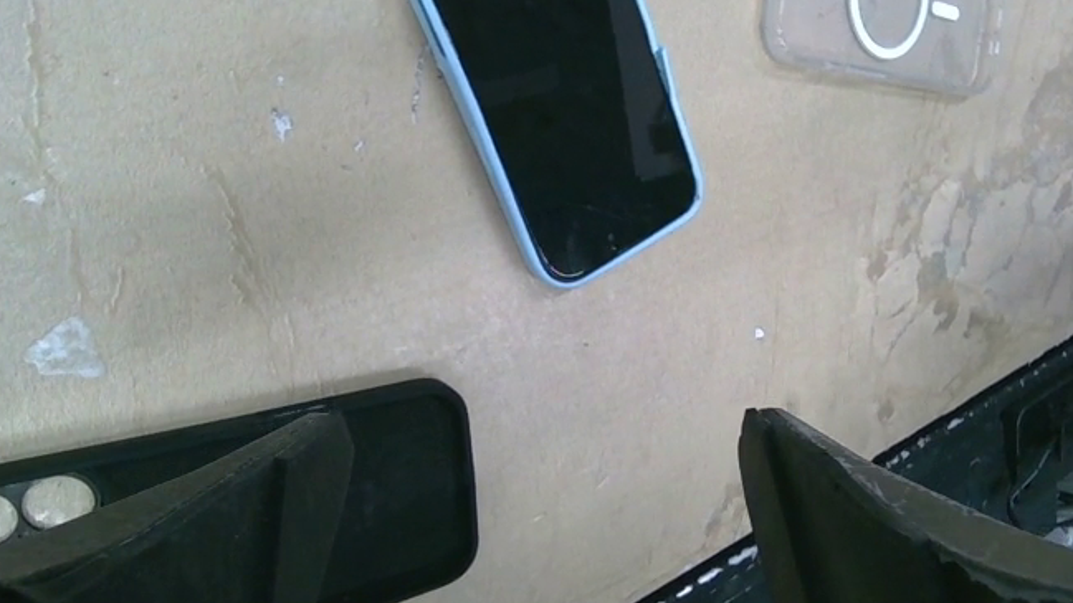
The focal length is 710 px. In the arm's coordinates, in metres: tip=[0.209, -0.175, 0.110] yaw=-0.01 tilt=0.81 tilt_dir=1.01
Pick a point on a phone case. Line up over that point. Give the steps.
Phone case: at (443, 53)
Going straight down, the gripper lands at: (409, 333)
Error right in the image ≈ 0.009 m
Error up in the image ≈ 0.088 m
Image right, in the arm's axes = (cos(yaw), sin(yaw)) = (cos(-0.01), sin(-0.01)) = (1.000, -0.010)
Image up, in the arm's axes = (-sin(yaw), cos(yaw)) = (0.010, 1.000)
Move = error right * image right + error up * image up = 0.009 * (1.000, -0.010) + 0.088 * (0.010, 1.000) = (0.010, 0.088) m
Goal = tip + move = (0.209, -0.175) + (0.010, 0.088) = (0.219, -0.087) m
Distance to move = sqrt(0.010^2 + 0.088^2) = 0.089 m
Already lined up (within 0.02 m)? 0.089 >= 0.02, so no
